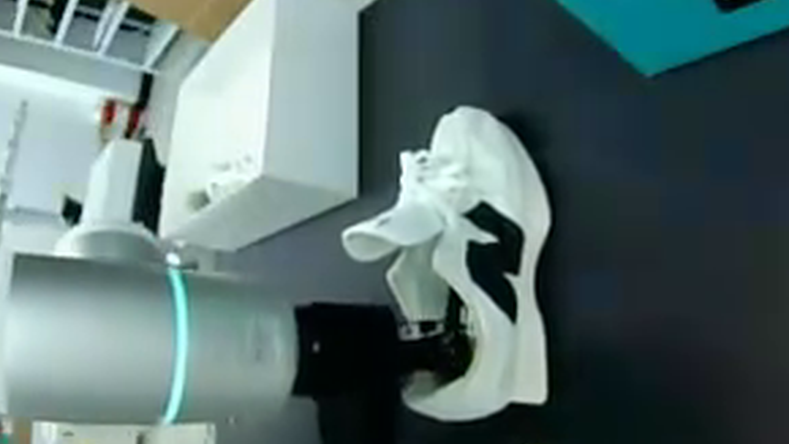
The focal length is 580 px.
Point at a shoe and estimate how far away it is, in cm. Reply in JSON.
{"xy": [466, 227], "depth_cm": 46.3}
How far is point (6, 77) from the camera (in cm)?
451.5
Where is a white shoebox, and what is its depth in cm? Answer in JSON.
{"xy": [238, 93], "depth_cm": 90.2}
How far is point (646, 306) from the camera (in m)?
0.39
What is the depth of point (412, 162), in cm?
53.4
